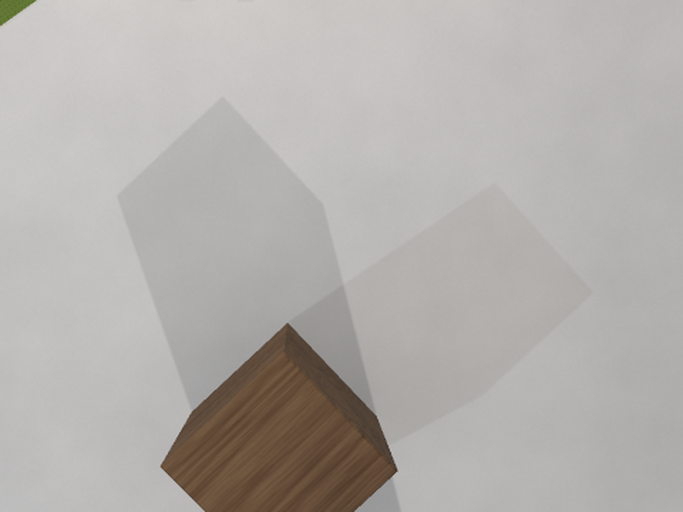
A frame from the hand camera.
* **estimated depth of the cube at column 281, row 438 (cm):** 17
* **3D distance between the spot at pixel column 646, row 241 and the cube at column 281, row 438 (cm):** 16
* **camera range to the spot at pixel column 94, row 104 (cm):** 21
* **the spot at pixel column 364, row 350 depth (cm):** 22
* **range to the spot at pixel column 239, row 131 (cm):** 21
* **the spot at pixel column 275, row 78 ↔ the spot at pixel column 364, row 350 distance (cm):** 11
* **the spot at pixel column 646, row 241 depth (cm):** 22
